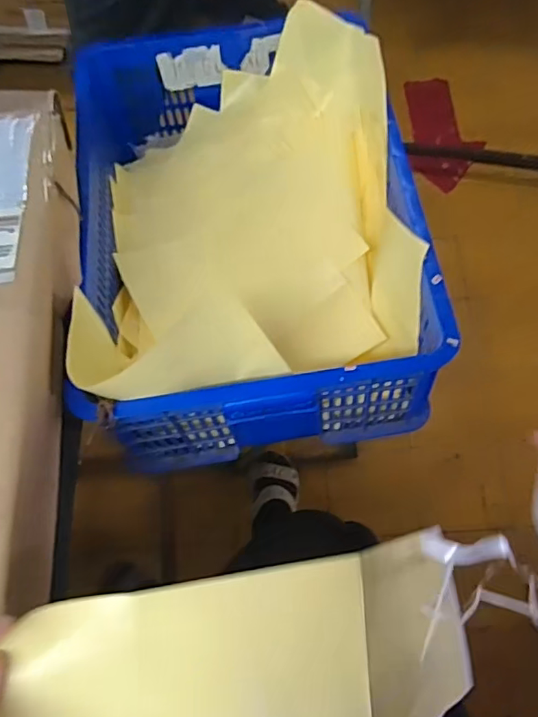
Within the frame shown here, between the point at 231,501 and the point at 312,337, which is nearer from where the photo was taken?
the point at 312,337

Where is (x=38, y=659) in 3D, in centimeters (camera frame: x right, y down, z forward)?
(-13.3, 17.5, 30.8)

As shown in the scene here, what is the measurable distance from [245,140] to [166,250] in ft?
0.739

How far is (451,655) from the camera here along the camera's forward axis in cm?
46.5

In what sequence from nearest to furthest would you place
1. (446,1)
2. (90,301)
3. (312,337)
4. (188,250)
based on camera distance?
(90,301), (312,337), (188,250), (446,1)

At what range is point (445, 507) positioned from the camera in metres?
1.157

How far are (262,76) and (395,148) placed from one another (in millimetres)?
293

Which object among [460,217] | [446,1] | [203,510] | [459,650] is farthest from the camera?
[446,1]

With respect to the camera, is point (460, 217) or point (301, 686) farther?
point (460, 217)

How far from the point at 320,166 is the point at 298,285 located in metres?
0.200

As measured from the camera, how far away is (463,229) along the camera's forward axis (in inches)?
59.94

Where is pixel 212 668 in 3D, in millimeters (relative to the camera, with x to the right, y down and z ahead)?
(-37, 202, 338)

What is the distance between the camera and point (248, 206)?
0.859 metres

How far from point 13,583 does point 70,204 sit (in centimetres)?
41.3

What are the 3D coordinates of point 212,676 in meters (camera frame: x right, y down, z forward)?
(-0.037, 0.207, 0.337)

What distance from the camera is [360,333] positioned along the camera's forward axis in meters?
0.734

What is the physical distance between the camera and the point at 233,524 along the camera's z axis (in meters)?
1.089

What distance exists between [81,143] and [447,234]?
3.491 ft

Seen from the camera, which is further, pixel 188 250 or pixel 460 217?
pixel 460 217

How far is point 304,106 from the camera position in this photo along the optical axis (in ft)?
2.862

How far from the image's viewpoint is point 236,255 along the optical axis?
2.695 feet

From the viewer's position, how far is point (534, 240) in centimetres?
150.6

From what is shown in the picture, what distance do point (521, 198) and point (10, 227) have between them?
1391 mm
